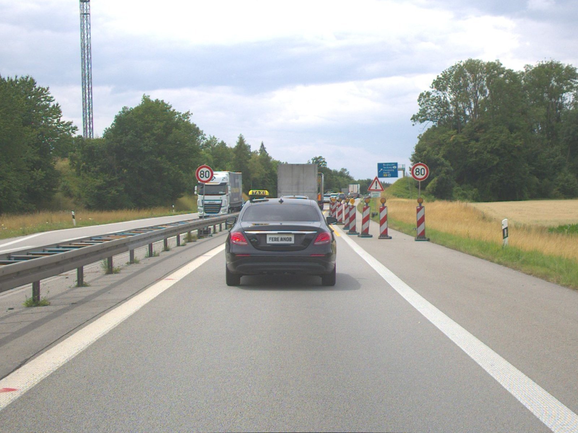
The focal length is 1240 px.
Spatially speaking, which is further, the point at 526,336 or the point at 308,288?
the point at 308,288

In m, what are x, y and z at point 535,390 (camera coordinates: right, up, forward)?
(1.89, -1.33, 9.50)

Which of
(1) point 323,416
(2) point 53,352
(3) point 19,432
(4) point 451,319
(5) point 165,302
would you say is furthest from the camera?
(5) point 165,302

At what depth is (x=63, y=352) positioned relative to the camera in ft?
38.3

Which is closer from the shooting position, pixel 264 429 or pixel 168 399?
pixel 264 429

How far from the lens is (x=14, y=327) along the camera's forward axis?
1447 cm

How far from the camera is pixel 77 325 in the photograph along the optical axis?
14.2 metres

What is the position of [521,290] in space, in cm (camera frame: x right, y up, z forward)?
(367, -116, 1953)

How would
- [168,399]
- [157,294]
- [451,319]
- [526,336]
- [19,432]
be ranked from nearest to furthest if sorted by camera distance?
[19,432] < [168,399] < [526,336] < [451,319] < [157,294]

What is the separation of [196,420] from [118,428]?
56 centimetres

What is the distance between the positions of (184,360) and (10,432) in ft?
11.3

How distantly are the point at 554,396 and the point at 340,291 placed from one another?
32.6 ft

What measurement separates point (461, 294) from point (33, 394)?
10.5 meters

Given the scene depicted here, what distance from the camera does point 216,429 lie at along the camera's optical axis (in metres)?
7.91

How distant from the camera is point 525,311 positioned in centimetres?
1607

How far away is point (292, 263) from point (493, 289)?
3.28 meters

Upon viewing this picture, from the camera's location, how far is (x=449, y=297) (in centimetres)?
1801

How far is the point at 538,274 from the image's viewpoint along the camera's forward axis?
23.2 meters

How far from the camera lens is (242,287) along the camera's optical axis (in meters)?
19.9

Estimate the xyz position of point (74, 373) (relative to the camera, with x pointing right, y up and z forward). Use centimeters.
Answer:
(-178, -129, 1030)

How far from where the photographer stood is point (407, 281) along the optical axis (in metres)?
21.3

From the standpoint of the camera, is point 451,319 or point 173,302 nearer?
point 451,319

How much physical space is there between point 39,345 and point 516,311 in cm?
657
